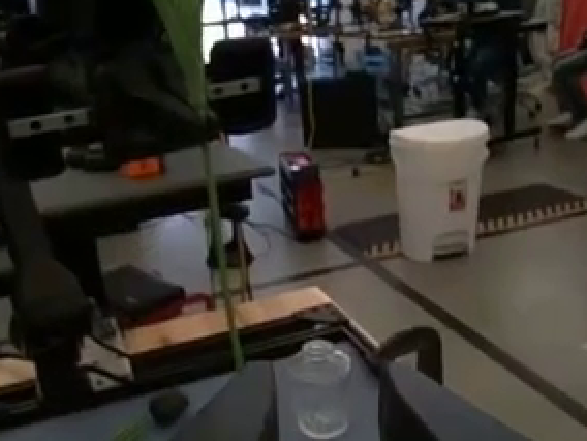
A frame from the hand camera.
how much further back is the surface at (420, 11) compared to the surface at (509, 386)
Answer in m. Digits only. 2.79
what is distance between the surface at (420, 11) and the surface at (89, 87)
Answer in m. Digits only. 4.94
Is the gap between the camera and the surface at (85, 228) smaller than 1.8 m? yes
